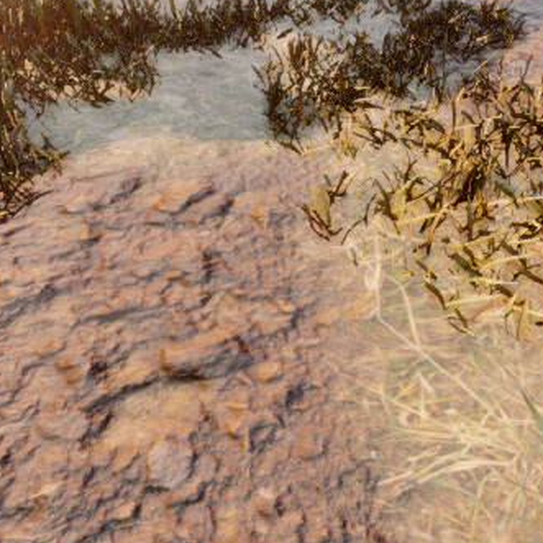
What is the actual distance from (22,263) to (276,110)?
8.78ft

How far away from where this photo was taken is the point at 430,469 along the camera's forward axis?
2.12 m

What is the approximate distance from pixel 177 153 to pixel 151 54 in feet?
8.85

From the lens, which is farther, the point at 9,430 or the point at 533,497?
the point at 9,430

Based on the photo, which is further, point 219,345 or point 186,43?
point 186,43

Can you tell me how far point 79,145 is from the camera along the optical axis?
462cm

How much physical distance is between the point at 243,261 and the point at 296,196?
0.82m

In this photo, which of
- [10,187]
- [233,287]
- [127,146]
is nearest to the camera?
[233,287]

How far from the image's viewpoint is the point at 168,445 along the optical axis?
2.29 meters

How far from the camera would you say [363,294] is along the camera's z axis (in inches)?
117

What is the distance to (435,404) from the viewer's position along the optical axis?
237 centimetres

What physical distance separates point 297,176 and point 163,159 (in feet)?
3.72

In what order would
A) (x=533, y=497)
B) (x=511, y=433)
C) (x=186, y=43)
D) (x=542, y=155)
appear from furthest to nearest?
(x=186, y=43)
(x=542, y=155)
(x=511, y=433)
(x=533, y=497)

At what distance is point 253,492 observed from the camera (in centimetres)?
210

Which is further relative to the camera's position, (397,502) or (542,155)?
(542,155)

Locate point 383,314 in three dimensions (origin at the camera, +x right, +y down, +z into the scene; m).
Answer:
(0.62, 0.23, 2.84)

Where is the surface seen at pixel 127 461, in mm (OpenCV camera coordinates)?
(-564, 758, 2239)

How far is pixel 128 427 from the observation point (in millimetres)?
2371

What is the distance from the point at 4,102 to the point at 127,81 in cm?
132

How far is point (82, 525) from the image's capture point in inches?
80.6

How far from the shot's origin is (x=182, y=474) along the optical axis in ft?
7.16

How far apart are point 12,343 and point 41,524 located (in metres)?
1.05

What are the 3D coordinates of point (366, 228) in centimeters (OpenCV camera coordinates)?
(65, -29, 345)
